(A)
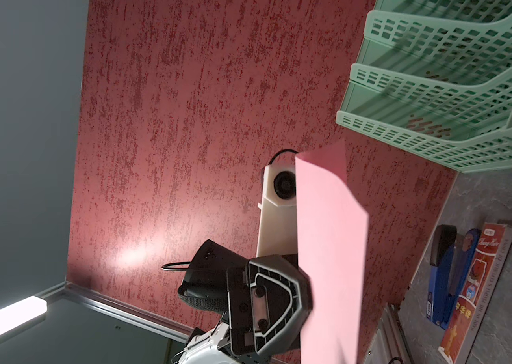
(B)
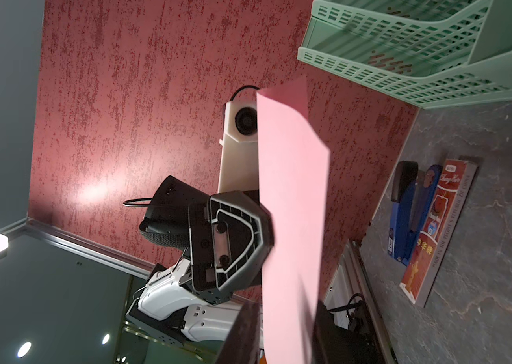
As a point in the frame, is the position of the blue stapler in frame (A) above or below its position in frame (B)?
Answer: below
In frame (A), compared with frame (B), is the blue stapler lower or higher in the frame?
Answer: lower
